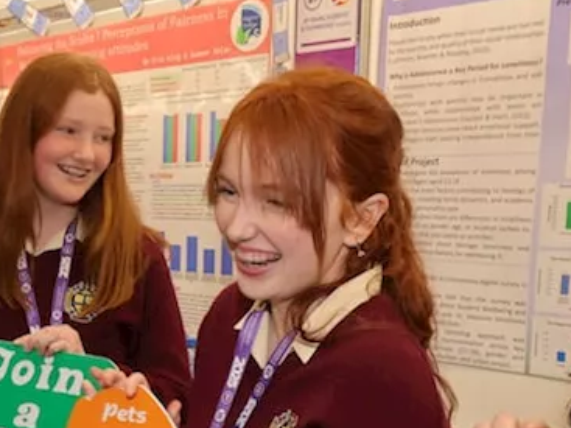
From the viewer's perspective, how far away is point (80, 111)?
6.04 ft

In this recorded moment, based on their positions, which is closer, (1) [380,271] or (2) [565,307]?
(1) [380,271]

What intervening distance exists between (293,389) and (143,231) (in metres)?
0.89

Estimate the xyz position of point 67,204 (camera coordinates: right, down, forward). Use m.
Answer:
(-0.52, -0.02, 1.89)

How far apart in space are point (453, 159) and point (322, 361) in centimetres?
119

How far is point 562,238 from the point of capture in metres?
2.12

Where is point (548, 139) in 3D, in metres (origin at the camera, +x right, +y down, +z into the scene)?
(0.57, -0.17, 2.13)

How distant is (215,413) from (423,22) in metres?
1.33

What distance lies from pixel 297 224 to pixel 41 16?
232cm

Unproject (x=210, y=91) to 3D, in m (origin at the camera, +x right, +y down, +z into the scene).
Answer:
(-0.27, -0.41, 2.74)

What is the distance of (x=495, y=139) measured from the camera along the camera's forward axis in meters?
2.21

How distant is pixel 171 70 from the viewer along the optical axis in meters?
2.84

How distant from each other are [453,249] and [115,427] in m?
1.19

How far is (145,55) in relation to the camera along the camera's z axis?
2902 millimetres

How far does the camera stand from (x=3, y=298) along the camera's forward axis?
178 cm

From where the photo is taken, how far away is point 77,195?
185 cm

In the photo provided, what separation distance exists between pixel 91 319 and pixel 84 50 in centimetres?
154

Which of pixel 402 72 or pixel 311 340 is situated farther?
pixel 402 72

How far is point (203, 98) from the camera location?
2768 millimetres

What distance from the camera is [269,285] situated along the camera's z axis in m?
1.31
